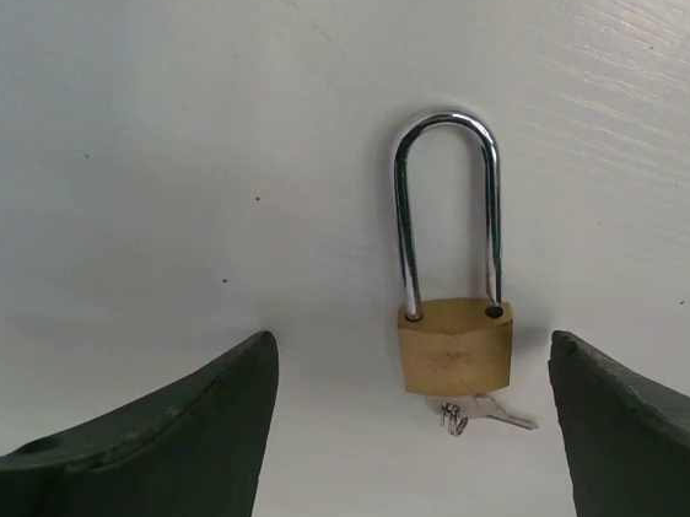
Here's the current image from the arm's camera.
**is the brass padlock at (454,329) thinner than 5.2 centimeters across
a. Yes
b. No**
a

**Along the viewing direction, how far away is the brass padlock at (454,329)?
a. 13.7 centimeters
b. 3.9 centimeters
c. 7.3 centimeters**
a

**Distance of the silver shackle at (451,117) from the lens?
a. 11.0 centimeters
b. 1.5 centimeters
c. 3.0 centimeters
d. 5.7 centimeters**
a

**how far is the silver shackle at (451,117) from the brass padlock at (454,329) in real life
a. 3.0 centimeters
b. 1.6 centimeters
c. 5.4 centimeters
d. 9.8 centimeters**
c

